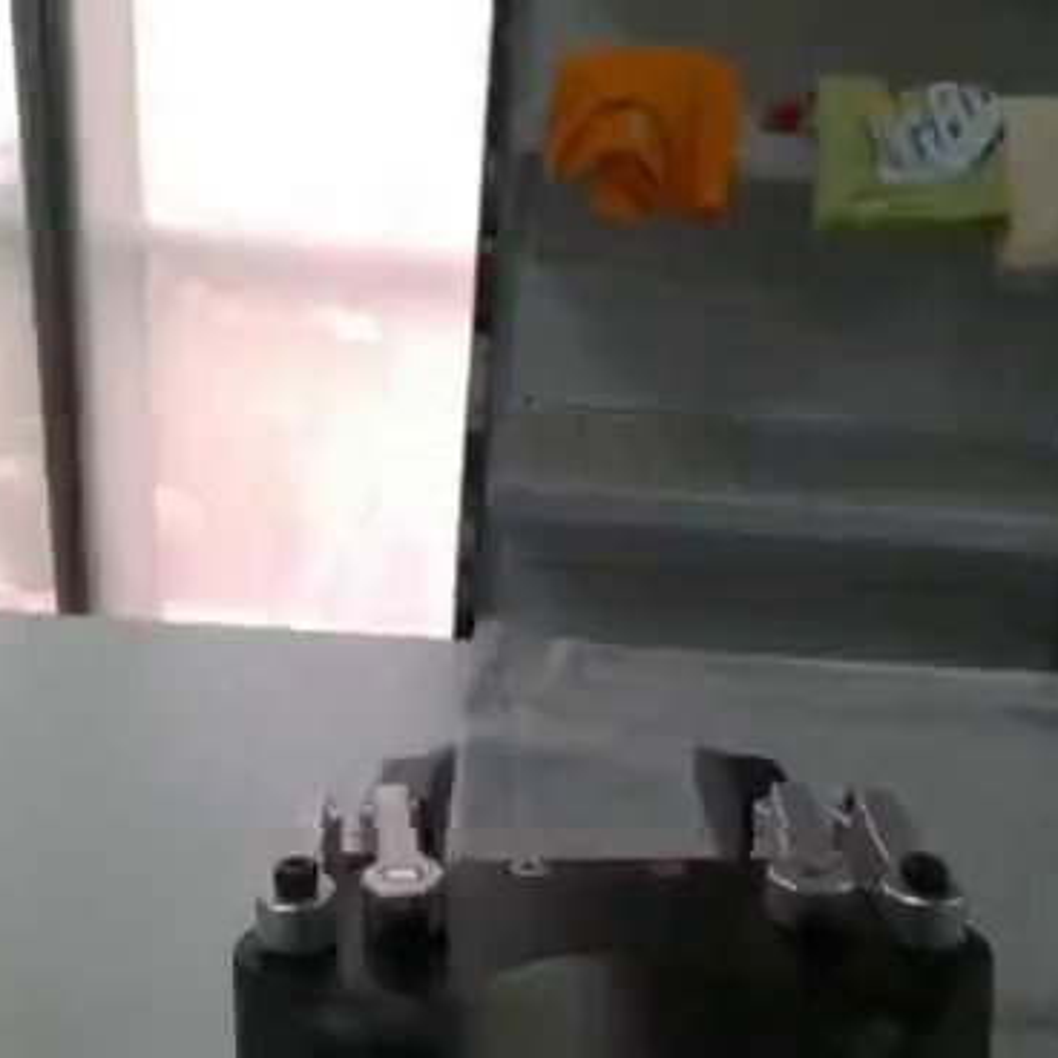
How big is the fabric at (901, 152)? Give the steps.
Real span: about 17.6 cm
Edge pixels: (820, 152), (999, 152)
Span in pixels = 999 - 820 = 179 px
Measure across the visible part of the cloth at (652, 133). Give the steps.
Real span: about 17.5 cm
Edge pixels: (550, 133), (734, 133)
Span in pixels = 734 - 550 = 184 px
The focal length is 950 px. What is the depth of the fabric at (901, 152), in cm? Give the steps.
Depth = focal length * real span / span in pixels = 950 * 17.6 / 179 = 93.4 cm
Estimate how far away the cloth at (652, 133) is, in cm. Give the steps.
Depth = focal length * real span / span in pixels = 950 * 17.5 / 184 = 90.4 cm
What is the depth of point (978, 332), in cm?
133.5
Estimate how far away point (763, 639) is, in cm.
143.0
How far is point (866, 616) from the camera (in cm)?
142.0
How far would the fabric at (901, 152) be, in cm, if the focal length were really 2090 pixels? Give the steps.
Depth = focal length * real span / span in pixels = 2090 * 17.6 / 179 = 205.5 cm
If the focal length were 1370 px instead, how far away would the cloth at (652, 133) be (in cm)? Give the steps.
Depth = focal length * real span / span in pixels = 1370 * 17.5 / 184 = 130.3 cm
